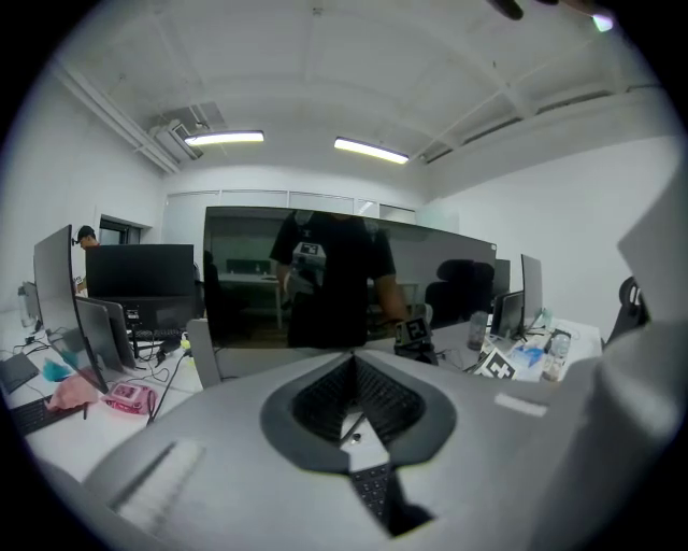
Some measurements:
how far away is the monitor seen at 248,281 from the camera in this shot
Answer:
Estimated at 201 millimetres.
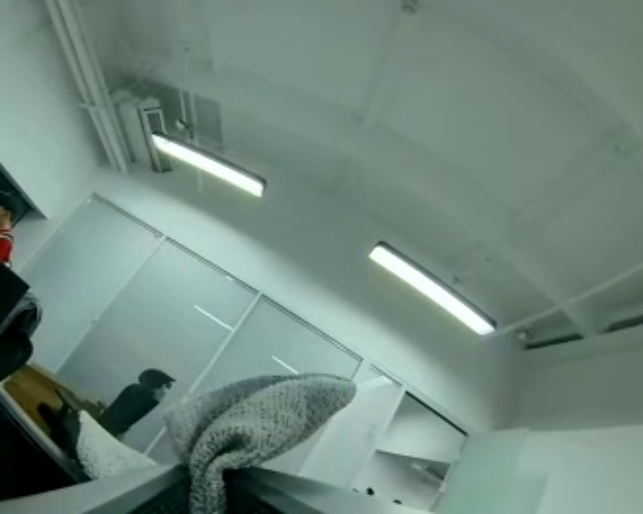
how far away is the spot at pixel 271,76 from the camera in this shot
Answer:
Estimated at 2491 millimetres.
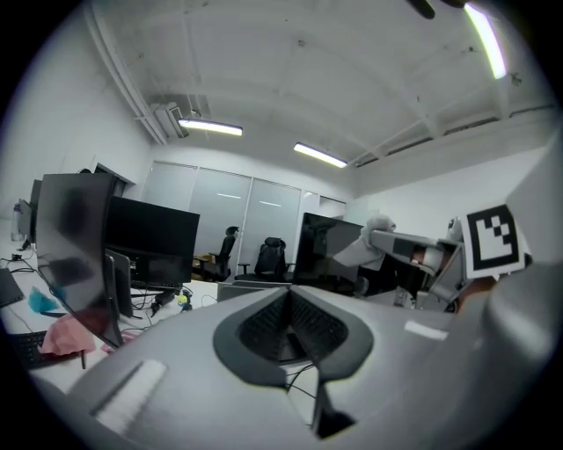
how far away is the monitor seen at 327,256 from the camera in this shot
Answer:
Estimated at 269 millimetres.
